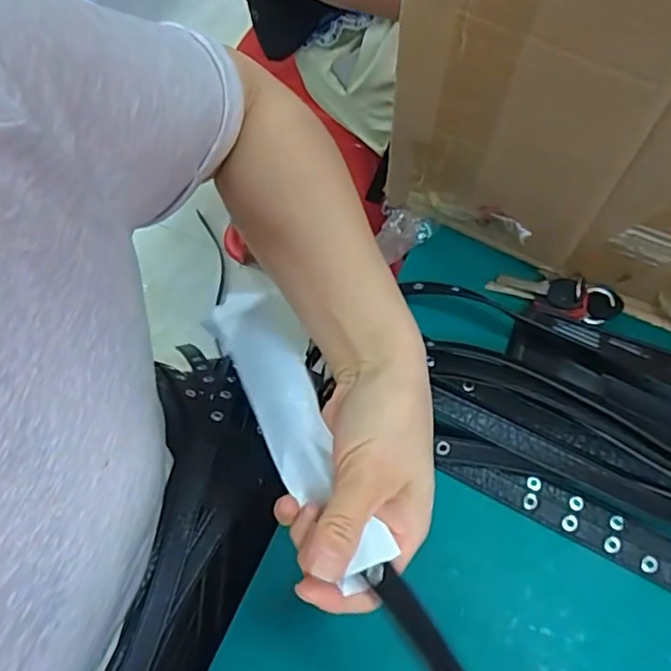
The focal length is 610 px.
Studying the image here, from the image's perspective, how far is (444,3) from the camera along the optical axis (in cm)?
35.9

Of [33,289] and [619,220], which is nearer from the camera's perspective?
[33,289]

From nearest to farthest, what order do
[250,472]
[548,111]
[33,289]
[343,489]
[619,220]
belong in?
[33,289] → [343,489] → [548,111] → [619,220] → [250,472]

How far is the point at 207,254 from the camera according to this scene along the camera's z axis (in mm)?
1330

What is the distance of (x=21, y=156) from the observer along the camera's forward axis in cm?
23.0

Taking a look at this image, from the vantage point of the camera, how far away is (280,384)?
1.222ft

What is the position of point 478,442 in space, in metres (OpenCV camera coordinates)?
(0.103, 0.077, 0.438)

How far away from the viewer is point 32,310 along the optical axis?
25.3 centimetres

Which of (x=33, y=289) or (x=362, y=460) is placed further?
(x=362, y=460)

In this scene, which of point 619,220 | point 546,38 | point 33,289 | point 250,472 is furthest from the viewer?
point 250,472

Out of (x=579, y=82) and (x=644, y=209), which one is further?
(x=644, y=209)

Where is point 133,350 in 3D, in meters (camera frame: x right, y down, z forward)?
(-0.106, 0.008, 0.319)

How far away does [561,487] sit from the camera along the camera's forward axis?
44.7 centimetres

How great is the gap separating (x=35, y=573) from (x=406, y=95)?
379mm

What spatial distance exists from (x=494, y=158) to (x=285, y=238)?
18.8 centimetres

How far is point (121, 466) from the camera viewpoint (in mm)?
298

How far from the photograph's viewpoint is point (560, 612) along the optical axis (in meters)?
0.413

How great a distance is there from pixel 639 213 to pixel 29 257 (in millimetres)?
372

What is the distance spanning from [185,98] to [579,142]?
24.8 centimetres

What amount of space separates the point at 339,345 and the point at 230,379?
0.255m

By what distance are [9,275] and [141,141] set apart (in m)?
0.094

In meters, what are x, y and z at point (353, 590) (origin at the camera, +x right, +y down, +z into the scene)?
(0.009, 0.123, 0.293)

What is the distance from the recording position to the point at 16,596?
25.4 centimetres
